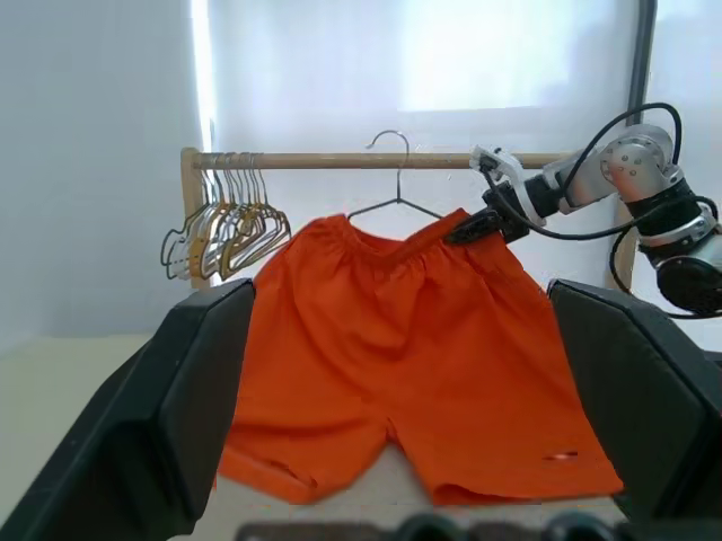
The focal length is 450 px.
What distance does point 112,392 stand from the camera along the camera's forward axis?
0.064 m

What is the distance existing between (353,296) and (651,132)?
1.127 ft

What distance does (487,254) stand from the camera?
499 millimetres

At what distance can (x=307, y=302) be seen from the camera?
0.508 metres

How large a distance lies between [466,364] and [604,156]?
257 mm

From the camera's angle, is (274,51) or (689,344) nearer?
(689,344)

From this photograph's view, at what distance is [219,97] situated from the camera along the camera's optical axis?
40.34 inches

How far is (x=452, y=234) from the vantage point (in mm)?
500

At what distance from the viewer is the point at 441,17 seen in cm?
97.0

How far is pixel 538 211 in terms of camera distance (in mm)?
484

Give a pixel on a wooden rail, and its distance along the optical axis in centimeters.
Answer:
(337, 161), 79.2 centimeters

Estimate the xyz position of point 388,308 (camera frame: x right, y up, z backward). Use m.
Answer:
(0.029, -0.043, -0.510)

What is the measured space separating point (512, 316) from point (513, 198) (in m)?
0.130

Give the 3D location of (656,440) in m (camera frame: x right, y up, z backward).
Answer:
(0.046, -0.027, -0.070)

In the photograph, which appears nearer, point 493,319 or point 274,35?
point 493,319

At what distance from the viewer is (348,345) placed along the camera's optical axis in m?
0.506

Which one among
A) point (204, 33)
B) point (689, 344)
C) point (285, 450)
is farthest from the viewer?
point (204, 33)

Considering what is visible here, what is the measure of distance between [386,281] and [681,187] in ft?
1.001
